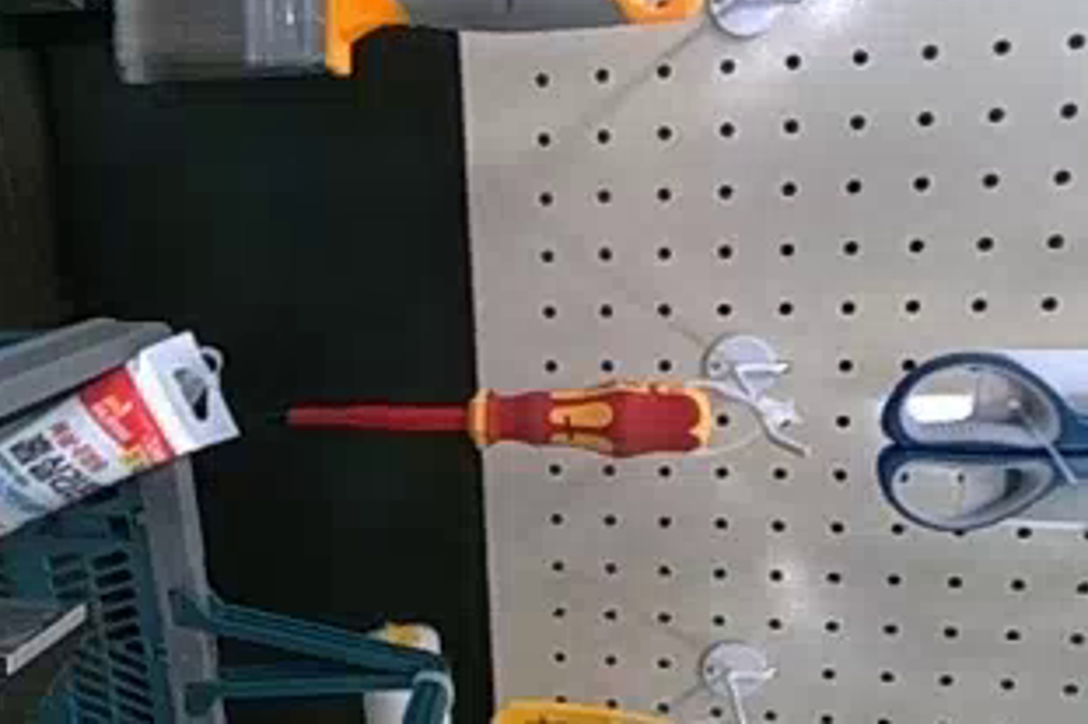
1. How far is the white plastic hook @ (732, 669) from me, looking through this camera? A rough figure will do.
approximately 16 inches
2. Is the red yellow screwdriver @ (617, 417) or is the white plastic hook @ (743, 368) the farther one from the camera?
the white plastic hook
